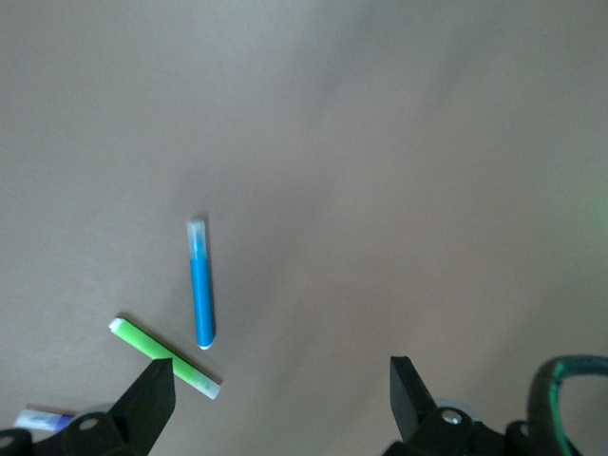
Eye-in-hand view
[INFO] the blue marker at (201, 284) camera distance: 34.3 centimetres.
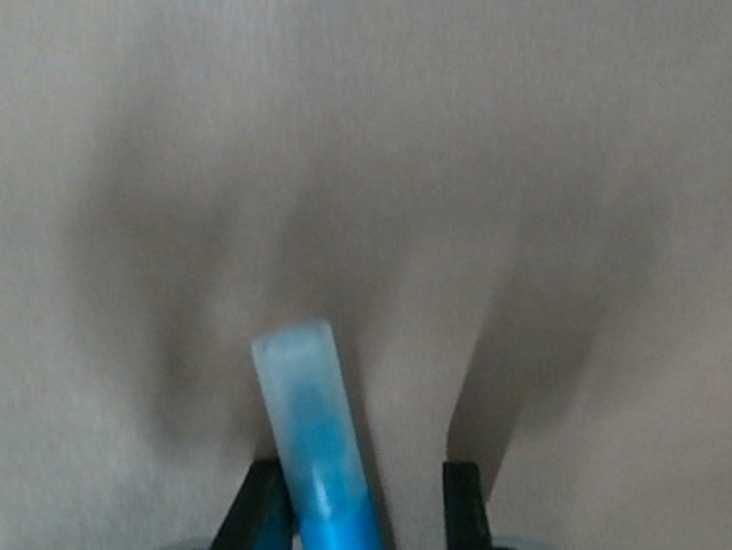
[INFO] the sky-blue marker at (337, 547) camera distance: 14.9 centimetres.
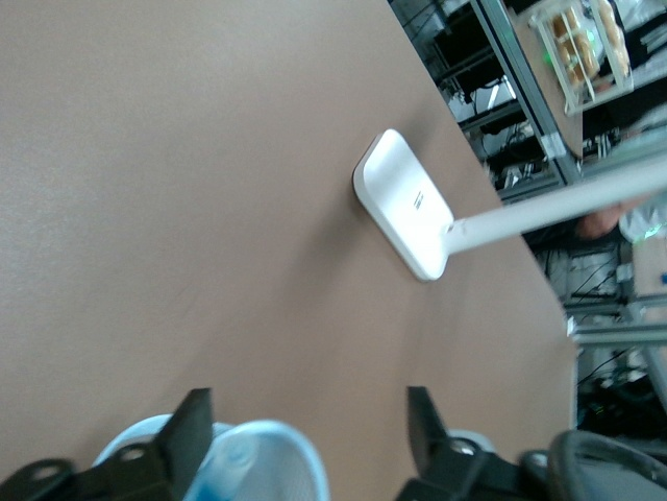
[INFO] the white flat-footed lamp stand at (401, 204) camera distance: 45.2 centimetres.
